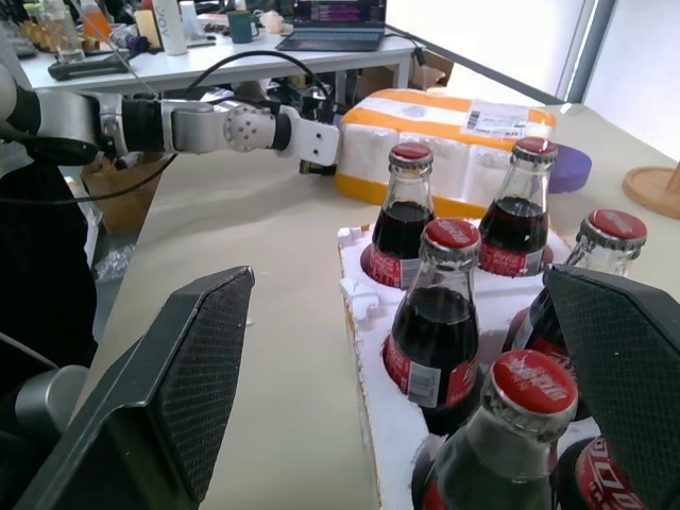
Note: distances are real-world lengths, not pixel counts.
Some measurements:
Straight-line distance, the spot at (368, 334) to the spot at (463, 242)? ~95 mm
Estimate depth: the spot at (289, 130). ~517 mm
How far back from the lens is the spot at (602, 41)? ~1001 mm
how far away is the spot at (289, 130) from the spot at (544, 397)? ~450 mm
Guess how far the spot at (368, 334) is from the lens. ~262 mm
